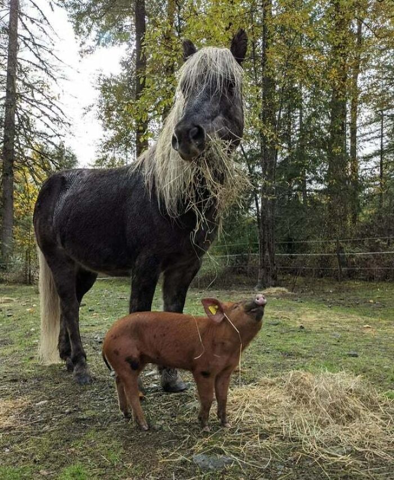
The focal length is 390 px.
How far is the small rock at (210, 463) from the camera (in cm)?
206.8
